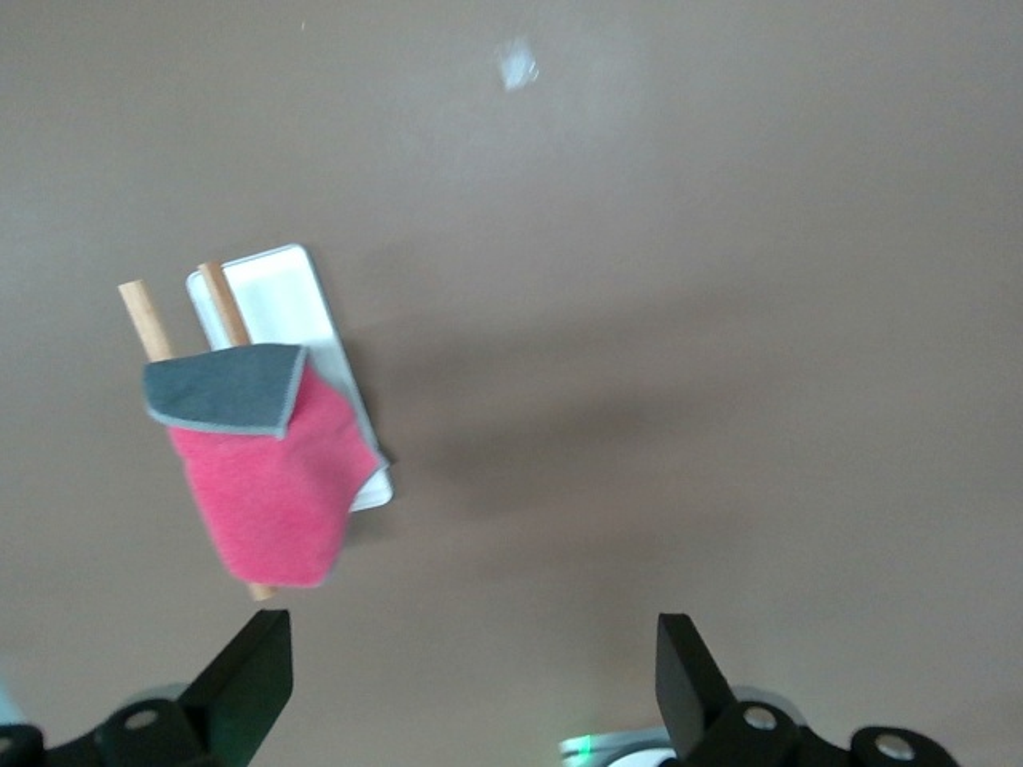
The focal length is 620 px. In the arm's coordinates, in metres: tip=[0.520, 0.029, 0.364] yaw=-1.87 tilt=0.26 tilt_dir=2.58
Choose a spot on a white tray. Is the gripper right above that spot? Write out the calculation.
White tray: at (275, 286)
Spot straight below the gripper: (533, 318)
Offset right in the image ≈ -0.214 m
Offset up in the image ≈ 0.028 m
Image right, in the arm's axes = (cos(yaw), sin(yaw)) = (cos(-1.87), sin(-1.87)) = (-0.295, -0.956)
Image up, in the arm's axes = (-sin(yaw), cos(yaw)) = (0.956, -0.295)
Move = offset right × image right + offset up × image up = -0.214 × (-0.295, -0.956) + 0.028 × (0.956, -0.295) = (0.090, 0.196) m
Target = tip + move = (0.520, 0.029) + (0.090, 0.196) = (0.610, 0.225) m
Length of the move = √(0.090² + 0.196²) = 0.216 m
Lined up (within 0.02 m)? 0.216 ≥ 0.02, so no
